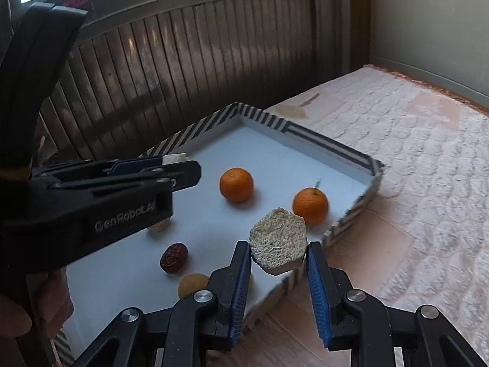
(1) If you convert top-origin pixel y to y-up coordinates using y' = height - y, which has the smaller y', the orange located at column 235, row 182 or the tan round fruit located at column 193, row 282?
Solution: the tan round fruit
(2) Starting a slow upward pan at the bottom of the picture, which would a viewer see before the other: the tan round fruit located at column 193, row 282 or the orange located at column 235, row 182?
Solution: the tan round fruit
